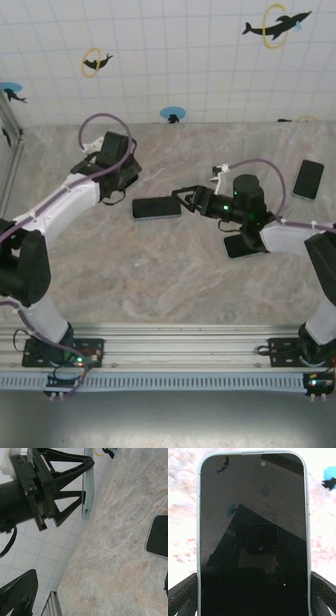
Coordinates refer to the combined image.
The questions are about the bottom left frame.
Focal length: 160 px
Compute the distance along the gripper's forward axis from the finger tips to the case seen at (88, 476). ~15.0 cm
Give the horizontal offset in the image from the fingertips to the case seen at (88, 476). left: 1.8 cm
